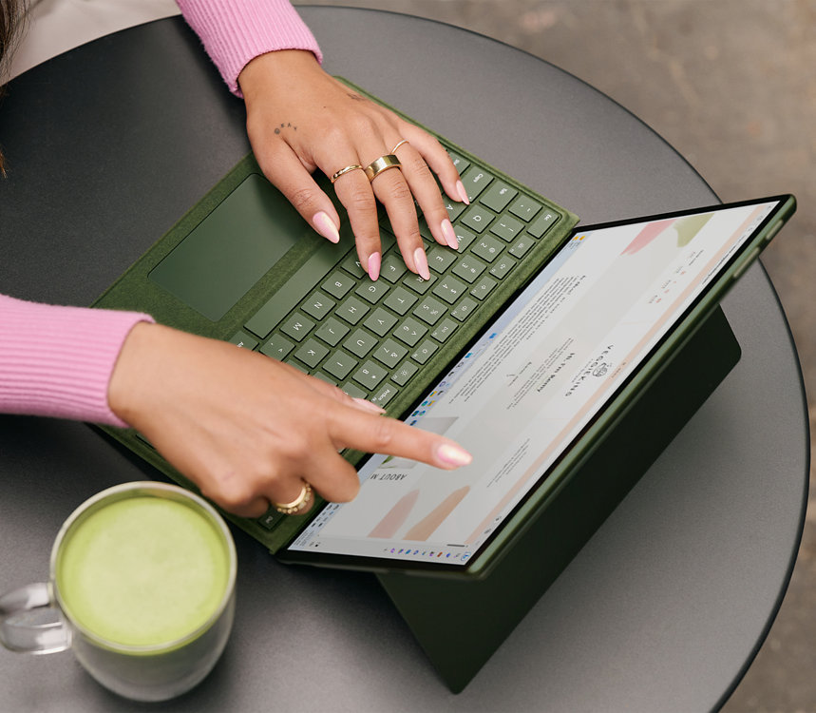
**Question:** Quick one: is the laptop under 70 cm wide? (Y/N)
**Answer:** Y

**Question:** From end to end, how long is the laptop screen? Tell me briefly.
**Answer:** I'd put the laptop screen at 31.5 cm.

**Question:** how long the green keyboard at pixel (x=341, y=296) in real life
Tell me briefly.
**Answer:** Probably 29.7 cm.

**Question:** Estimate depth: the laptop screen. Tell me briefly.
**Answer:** Depth: 77.3 cm.

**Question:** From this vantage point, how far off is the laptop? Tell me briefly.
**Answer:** It's 82.7 cm away.

